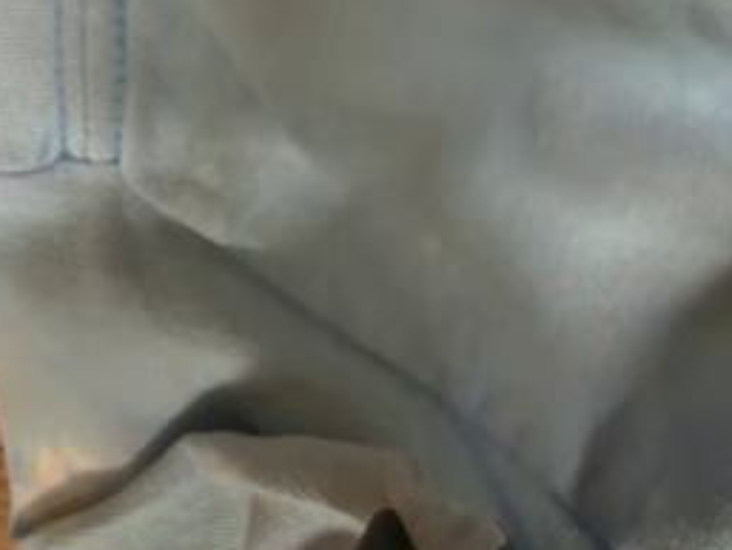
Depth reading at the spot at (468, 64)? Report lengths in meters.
about 0.125 m
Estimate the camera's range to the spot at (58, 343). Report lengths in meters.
about 0.142 m
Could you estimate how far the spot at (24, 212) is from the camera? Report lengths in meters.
about 0.138 m
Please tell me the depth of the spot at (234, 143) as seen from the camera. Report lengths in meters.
about 0.133 m
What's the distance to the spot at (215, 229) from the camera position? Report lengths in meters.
about 0.137 m
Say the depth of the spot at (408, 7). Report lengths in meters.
about 0.124 m
